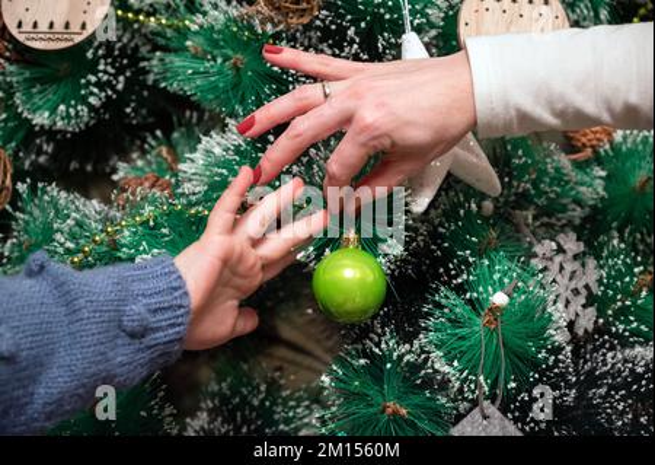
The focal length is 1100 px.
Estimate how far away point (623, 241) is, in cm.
94.2
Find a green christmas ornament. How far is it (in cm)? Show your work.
Pixel: (350, 283)
Endpoints: (350, 235), (350, 322)
Span in the image = 322 - 235 = 87 px
Physical span ~ 6.1 cm
Depth = focal length * physical span / span in the image = 1100 * 6.1 / 87 = 77.1 cm
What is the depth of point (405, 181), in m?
0.812
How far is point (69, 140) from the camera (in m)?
1.005
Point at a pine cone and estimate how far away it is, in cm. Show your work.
Pixel: (141, 185)
Endpoints: (117, 196), (171, 182)
Span in the image = sqrt((171 - 117)**2 + (196 - 182)**2) = 56 px
Physical span ~ 4.6 cm
Depth = focal length * physical span / span in the image = 1100 * 4.6 / 56 = 90.4 cm
